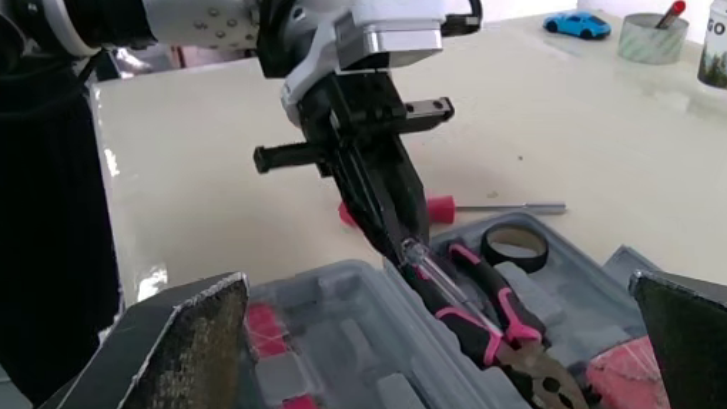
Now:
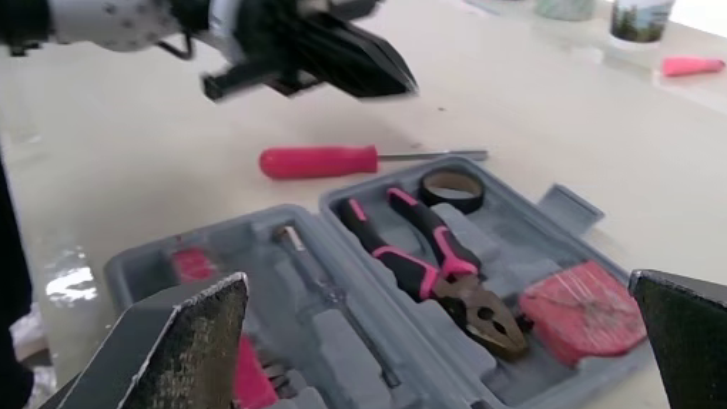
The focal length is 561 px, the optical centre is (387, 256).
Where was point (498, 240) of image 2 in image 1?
[563, 303]
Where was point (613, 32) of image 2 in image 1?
[701, 77]
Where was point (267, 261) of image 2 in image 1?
[332, 319]
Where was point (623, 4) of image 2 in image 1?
[713, 51]
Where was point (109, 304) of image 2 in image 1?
hidden
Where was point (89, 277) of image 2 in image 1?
hidden
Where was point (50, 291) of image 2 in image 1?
hidden
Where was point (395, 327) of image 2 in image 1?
[460, 396]
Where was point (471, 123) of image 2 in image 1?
[546, 175]
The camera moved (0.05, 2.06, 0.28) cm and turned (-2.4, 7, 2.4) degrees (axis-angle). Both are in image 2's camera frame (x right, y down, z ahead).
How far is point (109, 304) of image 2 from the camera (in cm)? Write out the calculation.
Match in image 1: hidden, so can't triangulate
Estimated depth ≈ 30.8 cm
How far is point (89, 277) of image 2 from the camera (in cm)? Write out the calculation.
Match in image 1: hidden, so can't triangulate
Estimated depth ≈ 32.5 cm
